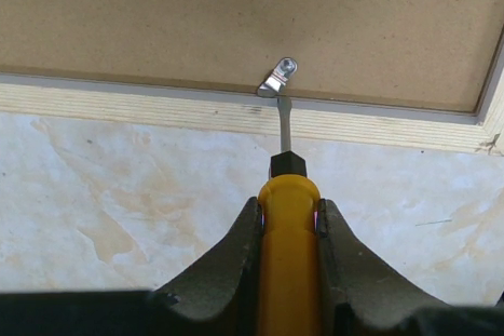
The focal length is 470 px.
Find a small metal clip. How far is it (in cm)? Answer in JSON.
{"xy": [268, 91], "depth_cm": 20.0}
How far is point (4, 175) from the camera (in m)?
0.249
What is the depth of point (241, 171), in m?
0.241
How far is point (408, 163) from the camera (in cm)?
23.5
